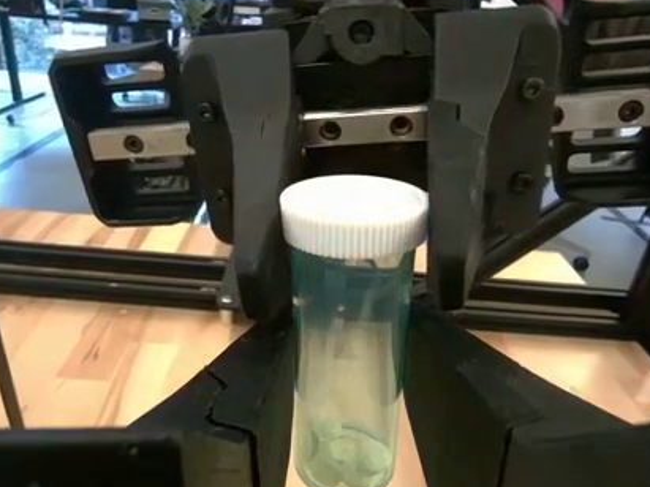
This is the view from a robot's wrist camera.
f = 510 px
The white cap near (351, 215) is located 3cm from the end effector's fingertips.
